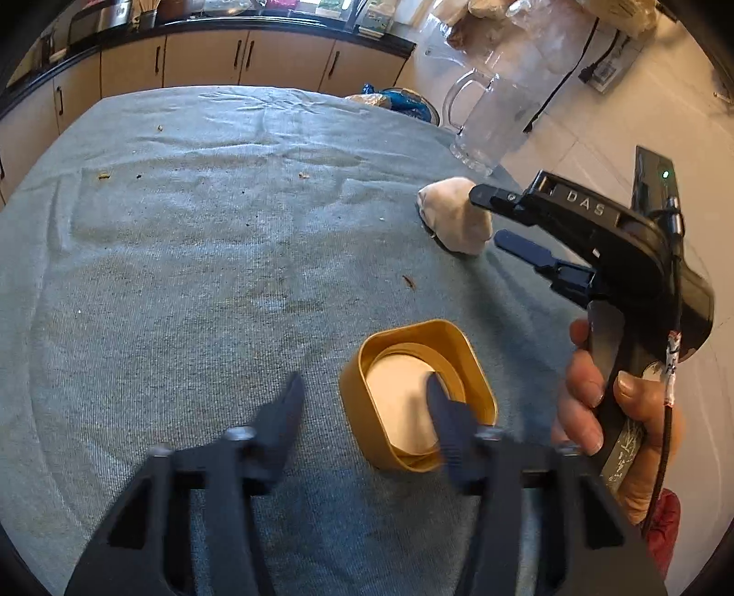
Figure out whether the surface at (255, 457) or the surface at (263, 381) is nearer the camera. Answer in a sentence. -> The surface at (255, 457) is closer.
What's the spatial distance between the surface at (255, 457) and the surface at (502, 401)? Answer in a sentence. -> It's about 15.5 cm.
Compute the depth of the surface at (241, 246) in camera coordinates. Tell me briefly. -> Depth: 15.3 cm.
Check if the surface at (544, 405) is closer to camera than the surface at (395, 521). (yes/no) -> No
